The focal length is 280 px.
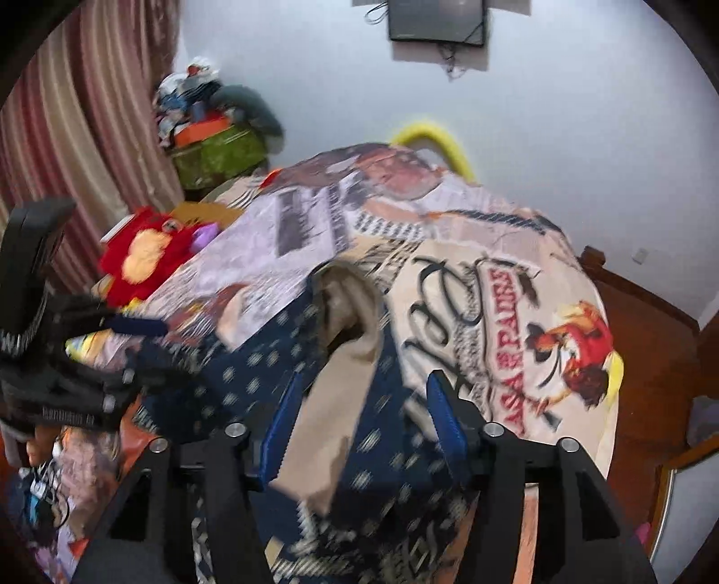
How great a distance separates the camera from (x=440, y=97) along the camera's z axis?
3.052ft

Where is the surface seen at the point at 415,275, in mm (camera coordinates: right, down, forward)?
(69, -37, 358)

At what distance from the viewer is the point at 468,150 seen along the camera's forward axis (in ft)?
3.504

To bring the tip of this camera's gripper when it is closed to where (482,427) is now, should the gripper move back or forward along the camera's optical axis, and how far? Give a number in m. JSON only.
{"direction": "back", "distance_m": 0.051}

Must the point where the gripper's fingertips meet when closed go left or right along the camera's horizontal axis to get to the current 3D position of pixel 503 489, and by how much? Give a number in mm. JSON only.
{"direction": "right", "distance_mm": 34}

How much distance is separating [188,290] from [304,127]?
1308 mm

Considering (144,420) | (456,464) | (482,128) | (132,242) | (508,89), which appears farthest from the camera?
(482,128)

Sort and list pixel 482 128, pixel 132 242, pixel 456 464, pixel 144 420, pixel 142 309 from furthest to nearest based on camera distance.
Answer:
pixel 482 128 > pixel 132 242 > pixel 142 309 > pixel 144 420 > pixel 456 464

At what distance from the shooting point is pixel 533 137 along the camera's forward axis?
2.840 ft

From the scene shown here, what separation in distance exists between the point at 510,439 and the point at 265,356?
0.245m

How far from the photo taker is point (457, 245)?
41.4 centimetres

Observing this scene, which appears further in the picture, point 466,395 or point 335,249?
point 335,249

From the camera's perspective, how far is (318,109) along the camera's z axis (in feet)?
3.927

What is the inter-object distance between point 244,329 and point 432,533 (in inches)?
13.22

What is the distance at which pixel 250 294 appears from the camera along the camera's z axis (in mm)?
383

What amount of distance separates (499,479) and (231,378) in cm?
26.0

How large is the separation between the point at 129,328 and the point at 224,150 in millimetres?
1471

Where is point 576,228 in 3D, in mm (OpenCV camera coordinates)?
(1078, -376, 1047)

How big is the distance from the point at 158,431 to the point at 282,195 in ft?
1.669

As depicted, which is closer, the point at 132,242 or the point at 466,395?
the point at 466,395

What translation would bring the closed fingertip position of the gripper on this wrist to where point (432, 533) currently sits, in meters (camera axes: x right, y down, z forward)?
(0.053, 0.142, 0.023)

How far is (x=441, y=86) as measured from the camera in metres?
0.886

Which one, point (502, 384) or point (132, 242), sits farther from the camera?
point (132, 242)

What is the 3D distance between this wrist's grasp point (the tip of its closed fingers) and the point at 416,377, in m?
0.155

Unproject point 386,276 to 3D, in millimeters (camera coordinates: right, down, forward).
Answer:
(31, -34, 358)

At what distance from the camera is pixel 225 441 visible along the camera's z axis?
6.9 cm

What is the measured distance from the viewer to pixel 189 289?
438 mm
